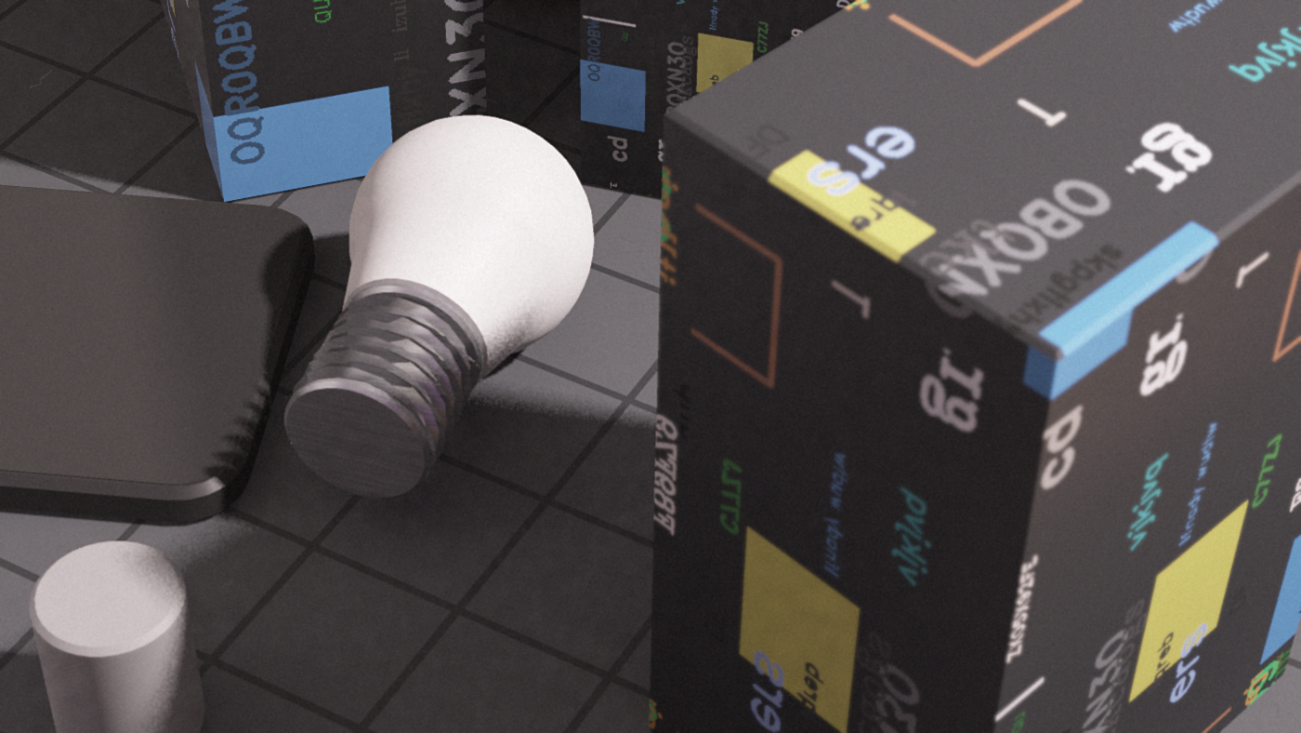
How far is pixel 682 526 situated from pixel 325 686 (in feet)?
0.246

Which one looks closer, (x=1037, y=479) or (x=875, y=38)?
(x=1037, y=479)

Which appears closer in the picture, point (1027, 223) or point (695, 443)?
point (1027, 223)

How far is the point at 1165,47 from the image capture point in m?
0.318

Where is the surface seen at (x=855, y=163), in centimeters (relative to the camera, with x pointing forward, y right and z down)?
(30.0, 2.4, -2.4)

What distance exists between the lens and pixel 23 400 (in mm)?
428

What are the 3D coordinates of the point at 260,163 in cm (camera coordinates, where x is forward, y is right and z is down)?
(47.6, -7.3, -3.8)

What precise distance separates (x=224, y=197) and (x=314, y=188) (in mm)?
17

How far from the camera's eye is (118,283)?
45.1cm

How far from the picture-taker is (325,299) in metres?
0.461

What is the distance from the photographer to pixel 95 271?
453 mm

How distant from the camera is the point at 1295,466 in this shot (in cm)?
35.2

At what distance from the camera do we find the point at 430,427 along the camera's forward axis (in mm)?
404

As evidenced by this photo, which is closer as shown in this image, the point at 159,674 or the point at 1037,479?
the point at 1037,479

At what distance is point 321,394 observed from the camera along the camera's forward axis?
1.307ft

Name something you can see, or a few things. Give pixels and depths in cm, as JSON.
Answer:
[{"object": "bulb", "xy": [438, 296], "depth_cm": 41.3}]

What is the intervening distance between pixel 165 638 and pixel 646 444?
10.1cm

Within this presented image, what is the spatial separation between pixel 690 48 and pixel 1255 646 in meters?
0.151
